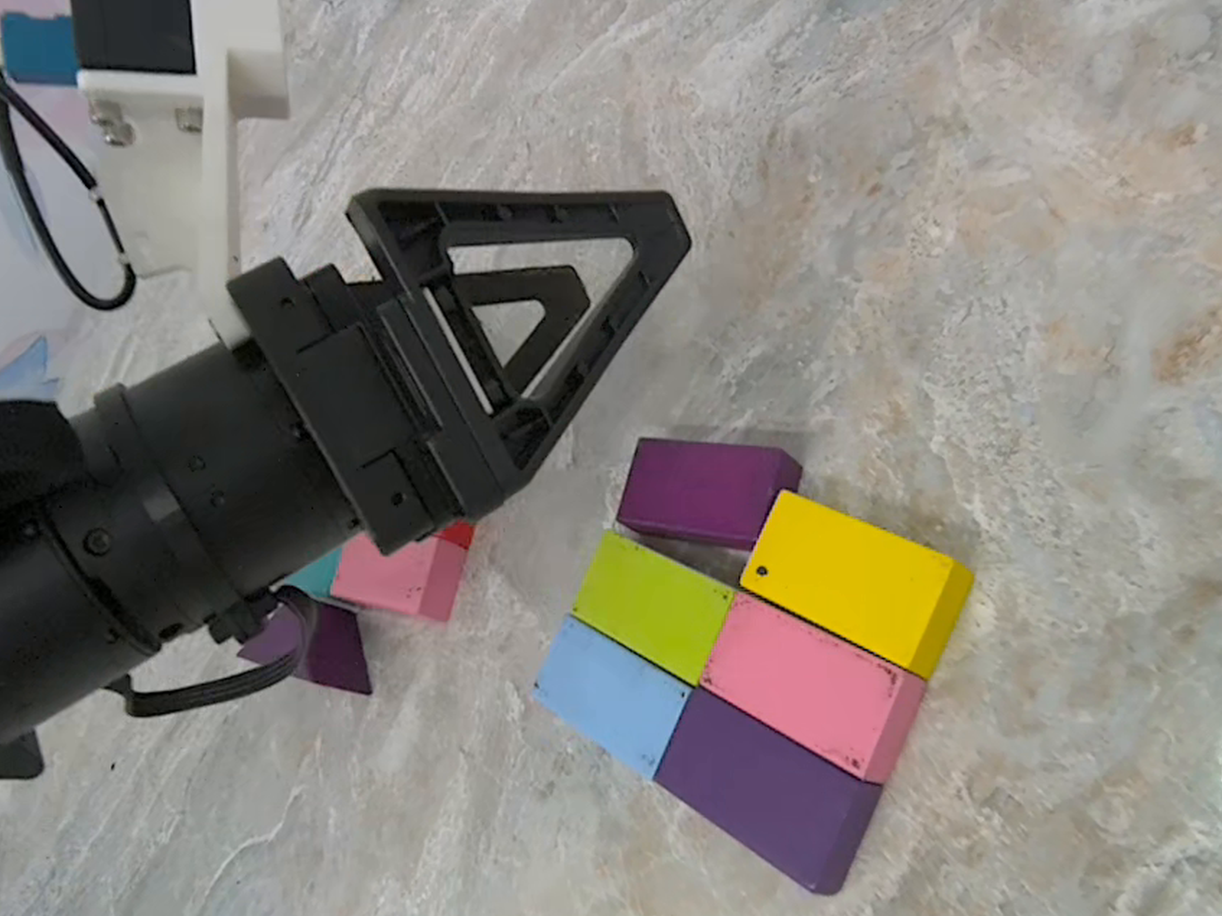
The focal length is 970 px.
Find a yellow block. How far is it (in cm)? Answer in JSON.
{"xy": [882, 590], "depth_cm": 26.4}
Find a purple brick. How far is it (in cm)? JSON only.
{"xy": [775, 795], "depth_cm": 26.4}
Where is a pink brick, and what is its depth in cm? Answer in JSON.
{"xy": [804, 681], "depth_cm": 27.0}
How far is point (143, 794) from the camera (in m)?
0.466
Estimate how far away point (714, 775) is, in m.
0.277
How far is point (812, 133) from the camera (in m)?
0.348
